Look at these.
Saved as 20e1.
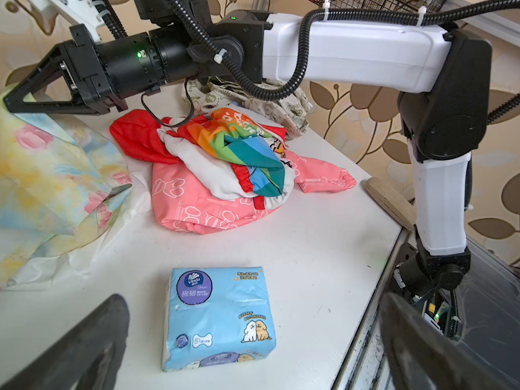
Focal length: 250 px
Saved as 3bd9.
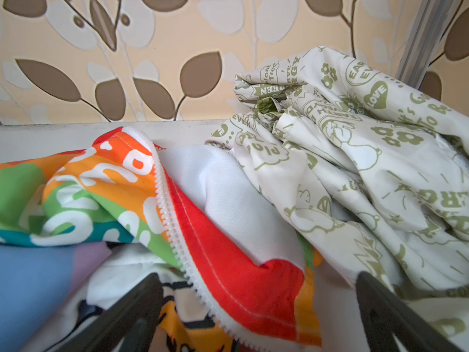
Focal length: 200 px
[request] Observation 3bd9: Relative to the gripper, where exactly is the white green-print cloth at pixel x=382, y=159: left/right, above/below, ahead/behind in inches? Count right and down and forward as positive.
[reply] 3.5, -1.2, 2.6
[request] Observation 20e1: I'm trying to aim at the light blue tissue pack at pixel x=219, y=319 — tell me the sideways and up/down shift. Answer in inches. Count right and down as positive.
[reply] -1.6, 8.3
